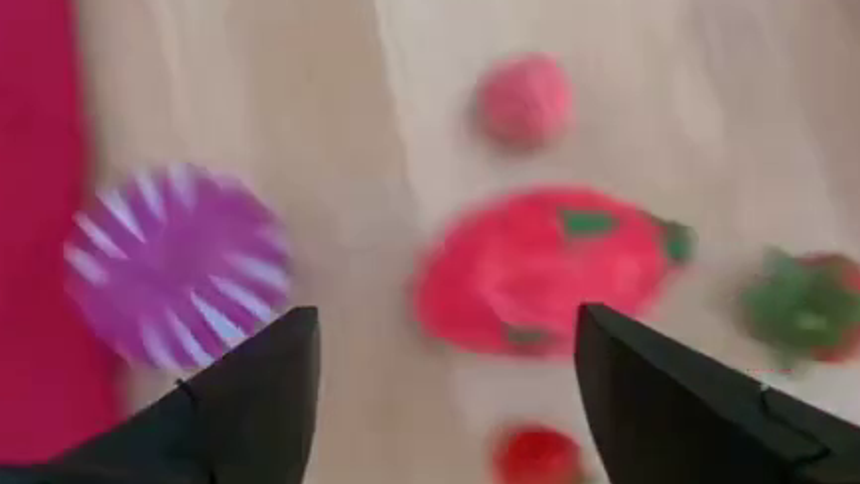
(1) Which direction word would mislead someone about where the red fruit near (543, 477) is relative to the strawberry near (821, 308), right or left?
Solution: right
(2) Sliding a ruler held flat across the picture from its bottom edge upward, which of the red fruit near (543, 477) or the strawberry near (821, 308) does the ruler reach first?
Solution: the red fruit
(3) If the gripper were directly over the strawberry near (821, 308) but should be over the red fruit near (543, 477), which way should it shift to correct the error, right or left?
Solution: left
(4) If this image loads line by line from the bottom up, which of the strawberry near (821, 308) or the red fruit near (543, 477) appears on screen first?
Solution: the red fruit
